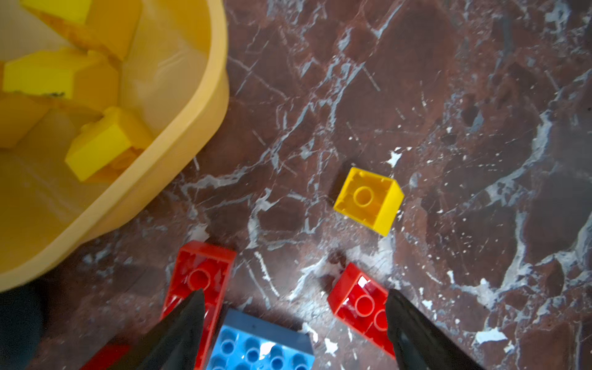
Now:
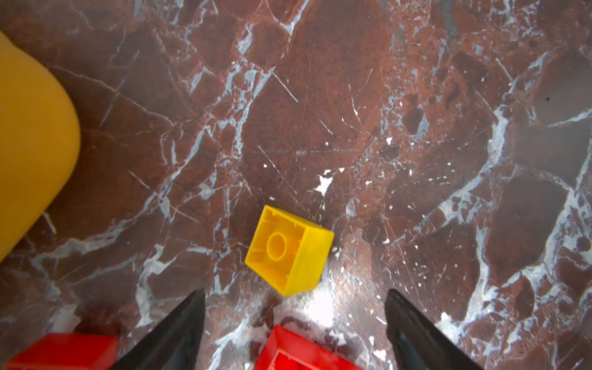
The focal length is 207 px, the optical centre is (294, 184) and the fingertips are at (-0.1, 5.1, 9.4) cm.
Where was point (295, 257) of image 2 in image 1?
[383, 202]
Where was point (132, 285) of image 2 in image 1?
[246, 216]
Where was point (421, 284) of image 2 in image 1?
[466, 251]
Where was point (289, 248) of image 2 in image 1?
[375, 198]
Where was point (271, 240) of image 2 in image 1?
[358, 191]
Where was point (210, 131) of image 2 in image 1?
[312, 106]
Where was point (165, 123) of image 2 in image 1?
[280, 97]
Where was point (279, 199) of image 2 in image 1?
[358, 165]
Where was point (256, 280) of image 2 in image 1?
[335, 226]
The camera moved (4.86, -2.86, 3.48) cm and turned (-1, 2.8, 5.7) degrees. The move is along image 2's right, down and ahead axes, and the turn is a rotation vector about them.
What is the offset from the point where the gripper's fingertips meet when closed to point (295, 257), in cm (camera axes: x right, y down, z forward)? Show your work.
Same point in image 1: (383, 202)
Lens distortion: small
With the camera's turn undone = (383, 202) rotated by (1, -2.8, -5.7) degrees = (372, 190)
Parallax in x = 372 - 295 = 77 px
Pixels from centre = 372 - 294 = 78 px
Depth = (focal length · move right - pixels from centre · move ahead) / parallax = (207 · 4.86 - 78 · 3.48) / 77 = (1006.02 - 271.44) / 77 = 734.58 / 77 = 9.5 cm
Right of the camera ≈ 0.0 cm
Down from the camera ≈ 3.2 cm
From the fingertips = (right, down, depth) - fingertips = (0.0, 3.2, 9.5) - (-0.1, 5.1, 9.4) = (0.1, -1.9, 0.1) cm
Would the fingertips close on that exact spot? maybe
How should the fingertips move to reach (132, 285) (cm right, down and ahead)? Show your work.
Same point in image 1: (246, 216)
Lens distortion: small
With the camera's turn undone = (246, 216) rotated by (1, -2.8, -5.7) degrees = (239, 218)
Parallax in x = 239 - 132 = 107 px
Pixels from centre = 239 - 294 = -55 px
Depth = (focal length · move right - pixels from centre · move ahead) / parallax = (207 · 4.86 - (-55) · 3.48) / 107 = (1006.02 - (-191.4)) / 107 = 1197.42 / 107 = 11.2 cm
Right of the camera ≈ -8.8 cm
Down from the camera ≈ 5.1 cm
From the fingertips = (right, down, depth) - fingertips = (-8.8, 5.1, 11.2) - (-0.1, 5.1, 9.4) = (-8.7, 0.0, 1.8) cm
Would the fingertips close on that exact spot? no
